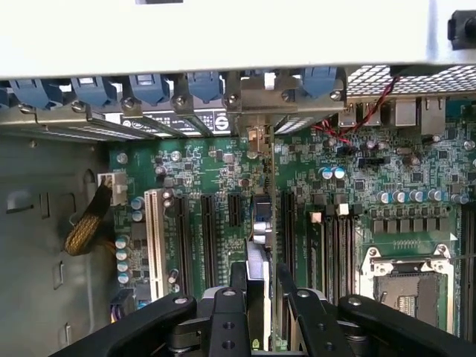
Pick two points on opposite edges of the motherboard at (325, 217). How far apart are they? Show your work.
True size: about 27.5 cm
Endpoints: (114, 217), (462, 217)
Size in pixels = 462 - 114 = 348 px
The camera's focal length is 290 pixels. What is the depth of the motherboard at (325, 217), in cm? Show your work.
Depth = focal length * true size / size in pixels = 290 * 27.5 / 348 = 22.9 cm
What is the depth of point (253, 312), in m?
0.126
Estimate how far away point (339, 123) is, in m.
0.207
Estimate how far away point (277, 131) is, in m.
0.185
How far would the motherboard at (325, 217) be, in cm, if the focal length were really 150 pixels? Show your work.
Depth = focal length * true size / size in pixels = 150 * 27.5 / 348 = 11.9 cm
